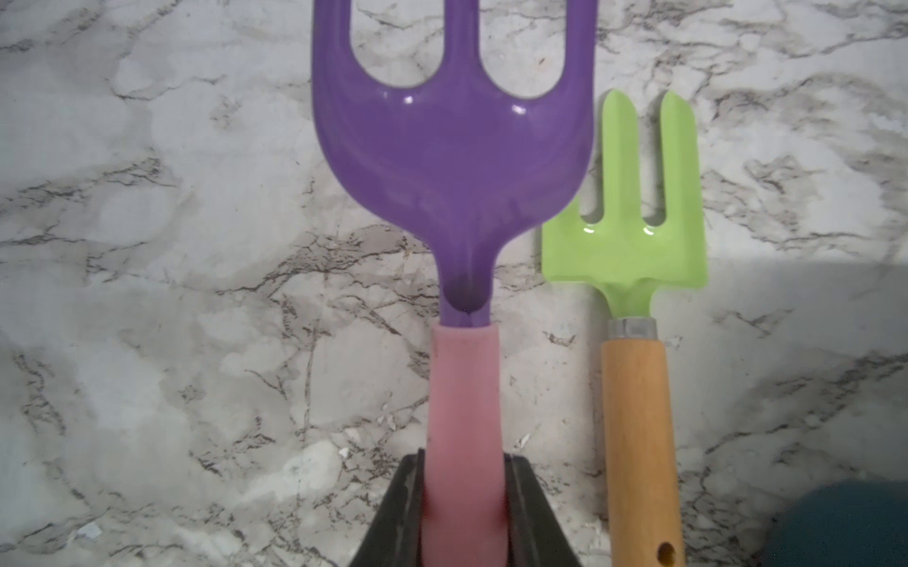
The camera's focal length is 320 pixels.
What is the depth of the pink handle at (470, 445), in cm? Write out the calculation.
Actual size ≈ 1.7 cm
Edge pixels: (427, 445), (502, 445)
Size in pixels = 502 − 427 = 75 px
Distance from the camera = focal length × actual size / size in pixels = 320 × 1.7 / 75 = 7.3 cm
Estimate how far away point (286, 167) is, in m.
0.148
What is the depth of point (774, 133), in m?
0.148
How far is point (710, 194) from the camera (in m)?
0.145
